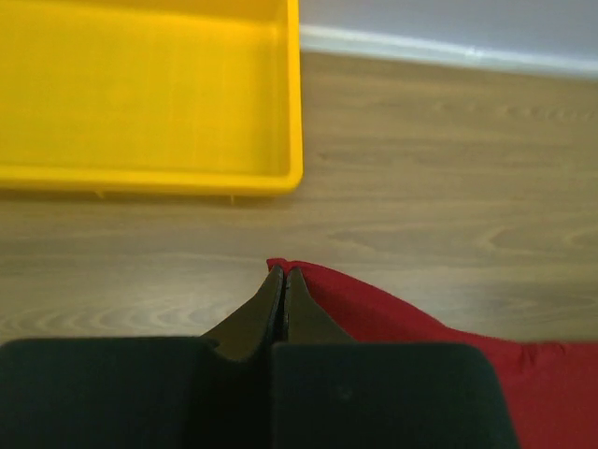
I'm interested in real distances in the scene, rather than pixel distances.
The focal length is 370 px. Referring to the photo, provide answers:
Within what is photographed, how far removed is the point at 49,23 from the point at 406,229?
17.59 inches

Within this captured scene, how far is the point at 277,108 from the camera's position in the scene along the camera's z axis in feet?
1.346

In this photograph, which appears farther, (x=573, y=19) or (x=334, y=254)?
(x=573, y=19)

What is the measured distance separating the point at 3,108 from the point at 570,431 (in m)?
0.635

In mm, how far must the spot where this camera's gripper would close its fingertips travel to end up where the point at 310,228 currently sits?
236

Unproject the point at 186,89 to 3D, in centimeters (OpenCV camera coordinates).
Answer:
(-12.6, -15.2, 39.8)

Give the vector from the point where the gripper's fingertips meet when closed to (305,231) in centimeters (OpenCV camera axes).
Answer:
(1.0, -1.6, 23.3)

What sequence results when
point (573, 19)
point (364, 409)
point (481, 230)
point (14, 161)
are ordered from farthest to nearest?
point (573, 19)
point (481, 230)
point (14, 161)
point (364, 409)

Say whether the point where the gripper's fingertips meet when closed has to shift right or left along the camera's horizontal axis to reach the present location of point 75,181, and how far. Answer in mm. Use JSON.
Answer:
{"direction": "left", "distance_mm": 179}

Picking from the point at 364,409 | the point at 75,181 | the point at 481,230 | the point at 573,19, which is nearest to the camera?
the point at 364,409

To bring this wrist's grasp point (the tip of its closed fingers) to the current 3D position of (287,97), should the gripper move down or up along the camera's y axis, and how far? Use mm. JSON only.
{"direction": "up", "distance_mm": 148}

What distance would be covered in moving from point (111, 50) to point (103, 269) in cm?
23.9

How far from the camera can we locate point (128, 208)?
1.177 ft

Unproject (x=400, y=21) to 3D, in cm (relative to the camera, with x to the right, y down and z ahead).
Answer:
(12.2, -25.6, 44.7)

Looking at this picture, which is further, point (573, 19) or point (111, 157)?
point (573, 19)

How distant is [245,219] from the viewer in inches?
14.76

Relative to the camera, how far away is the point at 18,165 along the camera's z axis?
351mm

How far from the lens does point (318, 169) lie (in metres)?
0.402

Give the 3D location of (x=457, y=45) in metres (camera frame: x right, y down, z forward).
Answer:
(0.207, -0.244, 0.481)

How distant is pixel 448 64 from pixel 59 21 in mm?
460

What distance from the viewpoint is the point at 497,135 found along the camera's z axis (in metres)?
0.455

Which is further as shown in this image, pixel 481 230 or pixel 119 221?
pixel 481 230

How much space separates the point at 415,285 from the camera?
386 millimetres

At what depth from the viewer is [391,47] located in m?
0.464

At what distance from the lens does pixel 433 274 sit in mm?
393

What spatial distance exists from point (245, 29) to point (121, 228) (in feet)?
0.883

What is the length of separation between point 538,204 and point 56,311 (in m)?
0.530
